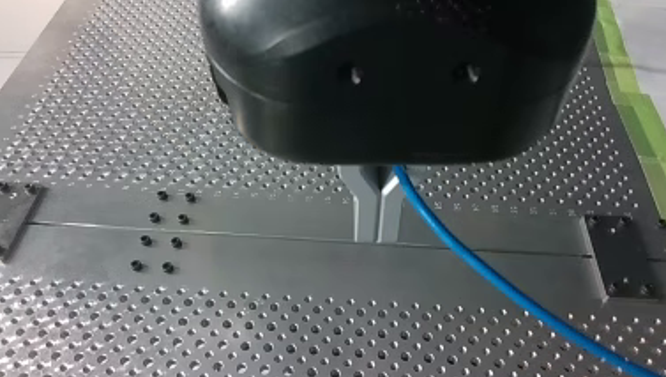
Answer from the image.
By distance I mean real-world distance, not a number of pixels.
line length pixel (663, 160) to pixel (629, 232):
13.4cm.
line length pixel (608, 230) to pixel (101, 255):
50.9cm.
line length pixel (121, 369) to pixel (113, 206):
18.6cm.
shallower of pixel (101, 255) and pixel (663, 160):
Pixel (101, 255).
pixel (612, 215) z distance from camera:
56.8cm.
